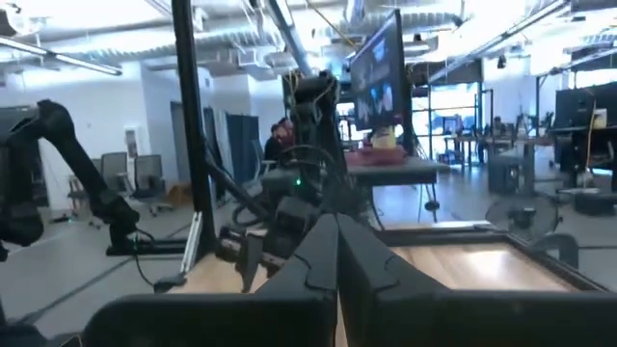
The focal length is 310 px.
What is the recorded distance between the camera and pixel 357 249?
7.9 centimetres

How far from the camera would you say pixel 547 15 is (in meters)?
4.167

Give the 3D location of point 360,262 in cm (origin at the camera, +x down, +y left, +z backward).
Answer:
(2.1, -1.3, -7.4)

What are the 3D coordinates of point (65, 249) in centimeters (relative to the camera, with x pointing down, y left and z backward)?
(78.2, 253.5, -326.6)

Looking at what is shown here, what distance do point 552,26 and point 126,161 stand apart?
6249 millimetres

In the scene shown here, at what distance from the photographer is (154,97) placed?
4.731 m

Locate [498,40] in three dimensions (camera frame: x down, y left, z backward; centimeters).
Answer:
(-198.4, -283.9, -456.3)

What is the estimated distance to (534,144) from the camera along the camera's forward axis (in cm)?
395.0

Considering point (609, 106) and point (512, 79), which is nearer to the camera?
point (609, 106)

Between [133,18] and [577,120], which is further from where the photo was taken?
[133,18]

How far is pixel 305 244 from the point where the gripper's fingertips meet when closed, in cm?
3.1

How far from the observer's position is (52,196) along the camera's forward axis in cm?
432.2

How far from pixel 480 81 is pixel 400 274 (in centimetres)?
548.6

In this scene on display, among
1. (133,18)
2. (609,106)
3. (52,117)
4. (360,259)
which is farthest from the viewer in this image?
(133,18)

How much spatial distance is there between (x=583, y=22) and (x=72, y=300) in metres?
6.659

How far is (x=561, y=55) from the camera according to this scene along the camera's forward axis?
442.9cm

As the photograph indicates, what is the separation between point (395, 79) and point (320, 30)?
13.684 ft

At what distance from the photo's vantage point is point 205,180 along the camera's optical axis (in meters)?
0.763

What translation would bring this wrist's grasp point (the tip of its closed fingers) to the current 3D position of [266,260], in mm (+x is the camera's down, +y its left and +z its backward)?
(103, 66, -333)

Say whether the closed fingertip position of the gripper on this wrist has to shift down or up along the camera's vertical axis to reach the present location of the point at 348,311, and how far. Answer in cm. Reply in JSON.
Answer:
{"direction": "down", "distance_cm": 1.8}

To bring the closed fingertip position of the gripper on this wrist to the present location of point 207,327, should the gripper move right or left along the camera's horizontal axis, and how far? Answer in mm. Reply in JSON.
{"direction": "left", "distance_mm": 22}

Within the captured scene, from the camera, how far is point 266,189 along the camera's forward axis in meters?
0.510

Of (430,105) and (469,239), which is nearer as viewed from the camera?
(469,239)

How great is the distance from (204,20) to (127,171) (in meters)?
2.288

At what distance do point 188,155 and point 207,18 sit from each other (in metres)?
4.227

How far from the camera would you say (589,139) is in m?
3.559

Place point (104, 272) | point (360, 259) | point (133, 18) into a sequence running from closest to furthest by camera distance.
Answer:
point (360, 259), point (104, 272), point (133, 18)
